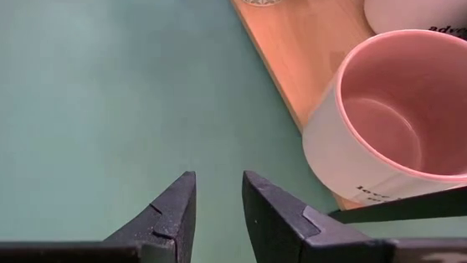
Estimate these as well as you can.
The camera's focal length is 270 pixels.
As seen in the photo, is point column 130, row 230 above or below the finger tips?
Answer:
Point column 130, row 230 appears below the finger tips in the photo.
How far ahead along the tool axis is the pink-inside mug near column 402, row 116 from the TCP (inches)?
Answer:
4.8 in forward.
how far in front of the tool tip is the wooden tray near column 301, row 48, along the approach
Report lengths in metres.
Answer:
I'd say 0.206 m.
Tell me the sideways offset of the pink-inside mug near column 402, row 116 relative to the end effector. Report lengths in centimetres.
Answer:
Looks like 15.9 cm to the right.
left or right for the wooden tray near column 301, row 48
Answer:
Hmm, right.
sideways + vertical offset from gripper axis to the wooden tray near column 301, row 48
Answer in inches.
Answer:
Move 3.8 in to the right and 1.8 in up.
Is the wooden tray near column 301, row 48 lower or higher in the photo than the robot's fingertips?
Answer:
The wooden tray near column 301, row 48 is higher in the photo.
